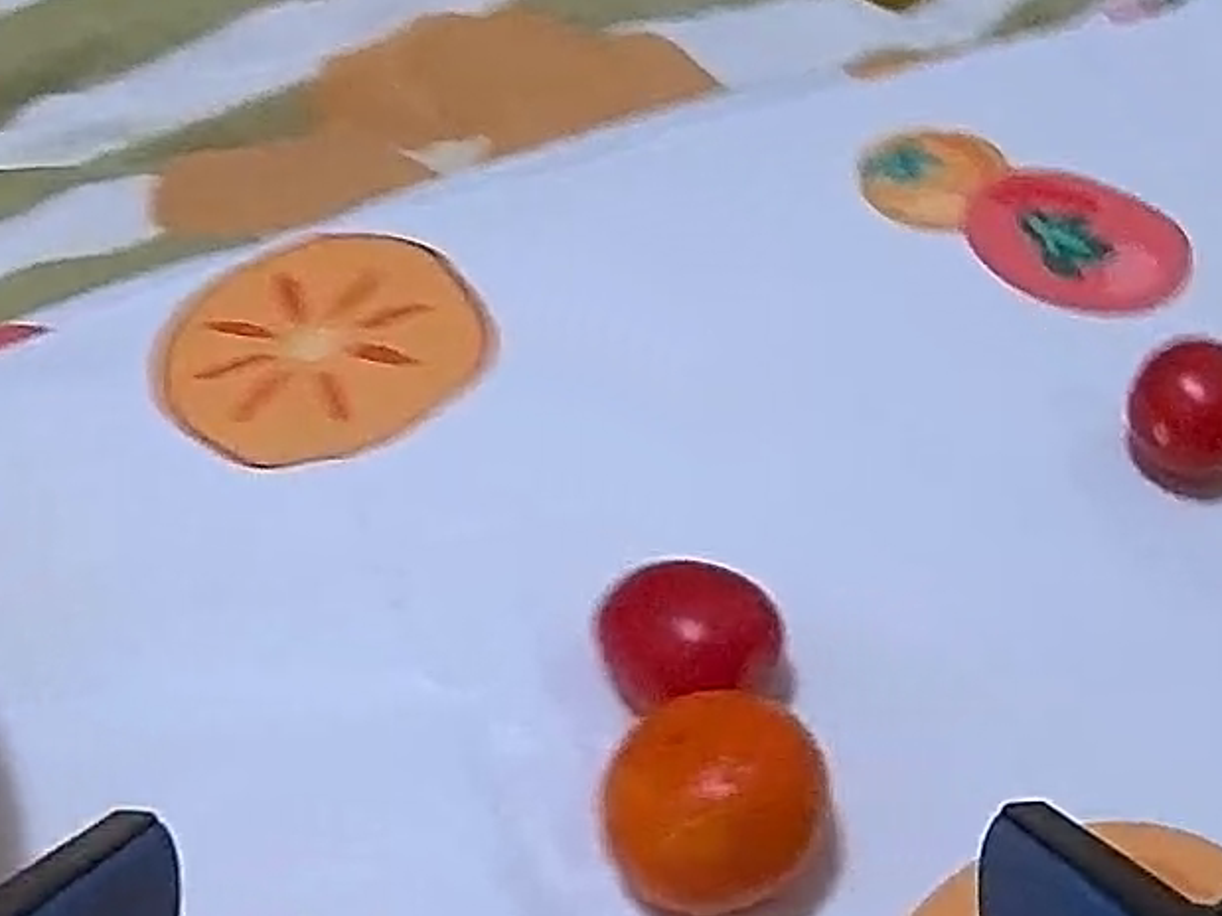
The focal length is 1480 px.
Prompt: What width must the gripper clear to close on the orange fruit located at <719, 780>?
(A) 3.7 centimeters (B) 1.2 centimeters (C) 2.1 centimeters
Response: (A) 3.7 centimeters

